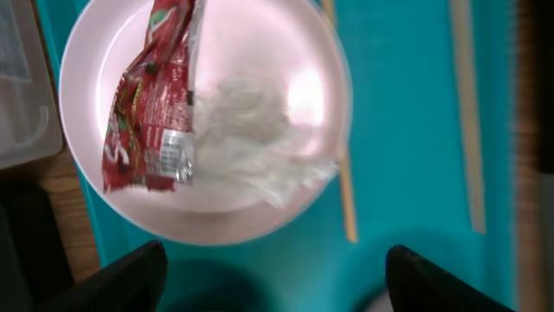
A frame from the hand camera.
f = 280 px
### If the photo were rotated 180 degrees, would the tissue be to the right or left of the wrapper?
left

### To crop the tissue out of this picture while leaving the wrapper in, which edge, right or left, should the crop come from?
right

